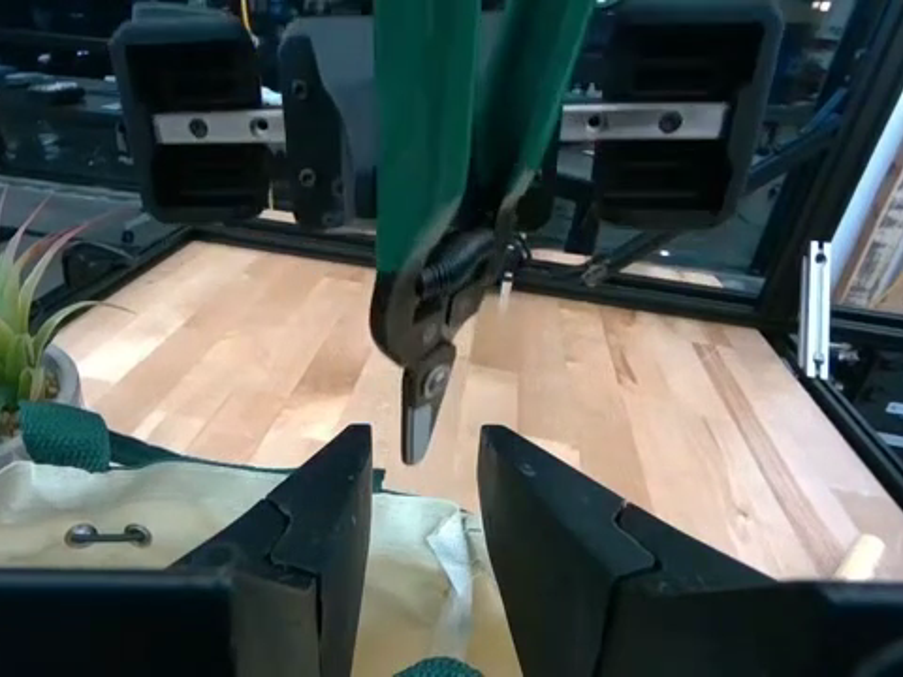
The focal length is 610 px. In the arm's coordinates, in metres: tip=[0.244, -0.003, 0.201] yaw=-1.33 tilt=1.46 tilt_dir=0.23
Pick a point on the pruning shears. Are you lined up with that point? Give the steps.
Pruning shears: at (441, 283)
Spot straight below the gripper: below the image
Offset right in the image ~ 0.004 m
Offset up in the image ~ 0.032 m
Image right, in the arm's axes = (cos(yaw), sin(yaw)) = (cos(-1.33), sin(-1.33)) = (0.238, -0.971)
Image up, in the arm's axes = (-sin(yaw), cos(yaw)) = (0.971, 0.238)
Move = offset right * image right + offset up * image up = 0.004 * (0.238, -0.971) + 0.032 * (0.971, 0.238) = (0.032, 0.004) m
Goal = tip + move = (0.244, -0.003) + (0.032, 0.004) = (0.276, 0.001) m
Length of the move = sqrt(0.032**2 + 0.004**2) = 0.032 m
Lined up (within 0.02 m)? 0.032 >= 0.02, so no
